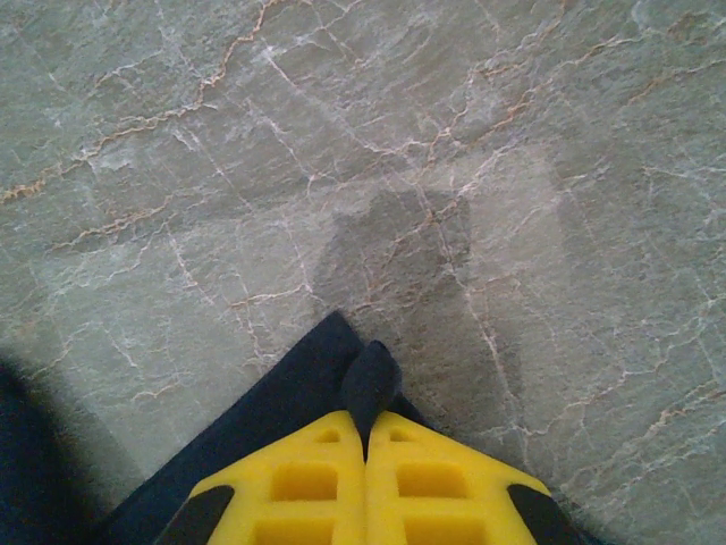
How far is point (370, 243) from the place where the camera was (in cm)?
9.6

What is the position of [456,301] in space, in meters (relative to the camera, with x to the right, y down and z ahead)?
(0.019, 0.007, 0.096)

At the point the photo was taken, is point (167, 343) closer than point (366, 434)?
No

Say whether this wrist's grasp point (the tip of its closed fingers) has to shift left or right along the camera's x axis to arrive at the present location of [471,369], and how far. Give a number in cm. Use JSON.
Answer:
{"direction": "right", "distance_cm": 2.2}

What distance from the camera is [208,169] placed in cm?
9.8

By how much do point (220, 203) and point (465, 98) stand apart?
0.06 metres

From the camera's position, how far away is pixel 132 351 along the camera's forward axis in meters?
0.10

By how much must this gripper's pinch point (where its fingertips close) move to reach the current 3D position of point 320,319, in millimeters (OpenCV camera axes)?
(-11, -24, 5)

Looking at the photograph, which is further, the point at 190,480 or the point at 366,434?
the point at 190,480

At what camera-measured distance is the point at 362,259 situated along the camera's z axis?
96 mm

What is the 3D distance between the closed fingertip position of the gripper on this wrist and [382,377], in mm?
13

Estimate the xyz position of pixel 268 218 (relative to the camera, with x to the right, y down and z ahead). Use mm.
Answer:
(-22, -11, 97)

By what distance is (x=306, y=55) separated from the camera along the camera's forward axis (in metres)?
0.10

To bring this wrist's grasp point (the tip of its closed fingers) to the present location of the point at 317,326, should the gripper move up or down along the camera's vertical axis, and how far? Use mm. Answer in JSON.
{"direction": "up", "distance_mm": 23}

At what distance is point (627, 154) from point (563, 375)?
0.05 meters

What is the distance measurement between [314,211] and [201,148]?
0.095ft

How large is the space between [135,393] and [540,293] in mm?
94

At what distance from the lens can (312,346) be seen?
0.10 metres

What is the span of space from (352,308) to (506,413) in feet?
0.13

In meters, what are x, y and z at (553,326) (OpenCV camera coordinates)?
(0.040, 0.012, 0.095)

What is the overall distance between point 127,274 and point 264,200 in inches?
1.42

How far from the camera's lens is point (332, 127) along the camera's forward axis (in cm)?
9.5

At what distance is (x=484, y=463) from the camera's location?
0.228 feet

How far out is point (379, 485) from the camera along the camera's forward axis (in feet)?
0.21
